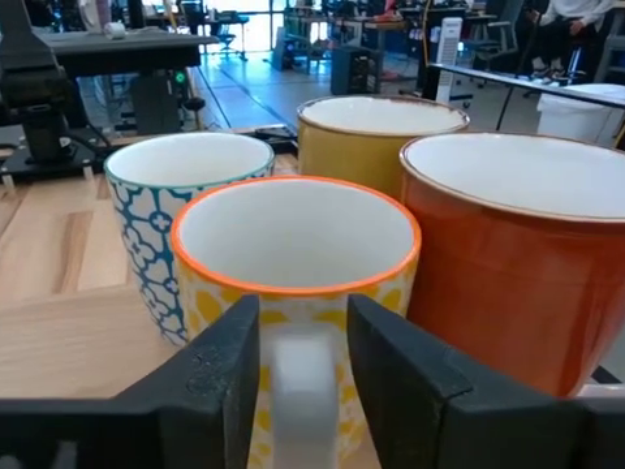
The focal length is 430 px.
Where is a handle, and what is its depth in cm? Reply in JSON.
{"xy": [304, 384], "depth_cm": 10.9}
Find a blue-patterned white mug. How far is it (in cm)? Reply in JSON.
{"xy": [168, 167], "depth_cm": 23.3}
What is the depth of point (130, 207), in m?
0.194
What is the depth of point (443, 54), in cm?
361.5
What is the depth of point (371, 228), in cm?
16.6
